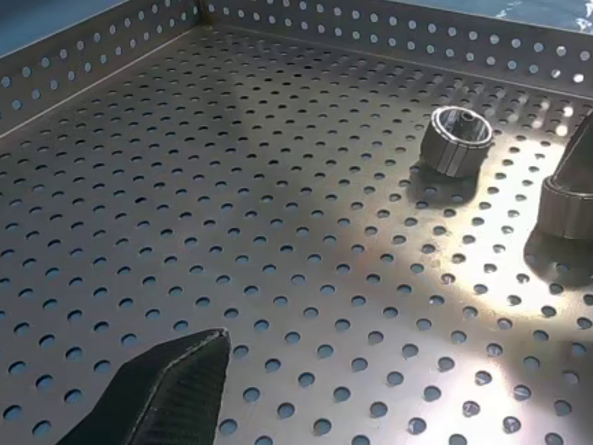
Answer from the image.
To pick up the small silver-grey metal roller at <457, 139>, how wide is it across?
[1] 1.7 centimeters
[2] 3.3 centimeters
[2] 3.3 centimeters

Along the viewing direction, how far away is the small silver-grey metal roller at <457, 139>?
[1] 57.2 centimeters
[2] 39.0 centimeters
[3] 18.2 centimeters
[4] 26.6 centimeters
[4] 26.6 centimeters

